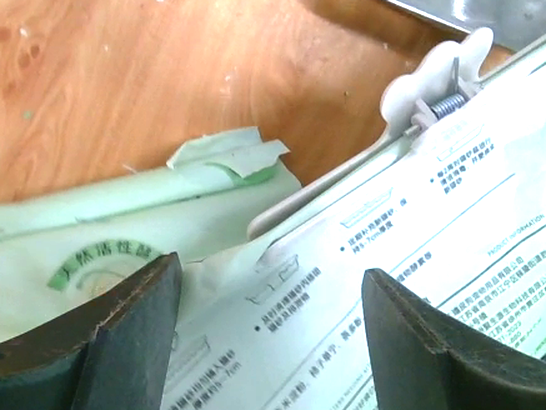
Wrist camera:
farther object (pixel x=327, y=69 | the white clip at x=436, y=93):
pixel x=327, y=69
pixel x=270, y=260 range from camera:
16.1 centimetres
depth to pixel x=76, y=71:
18.4 centimetres
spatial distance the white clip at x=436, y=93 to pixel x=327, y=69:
6.0 centimetres
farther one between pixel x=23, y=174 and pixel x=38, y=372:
pixel x=23, y=174
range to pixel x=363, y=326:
18.0 centimetres
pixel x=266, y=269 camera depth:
16.3 centimetres
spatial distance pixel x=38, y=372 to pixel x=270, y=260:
10.5 centimetres
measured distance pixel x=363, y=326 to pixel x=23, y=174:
14.0 centimetres
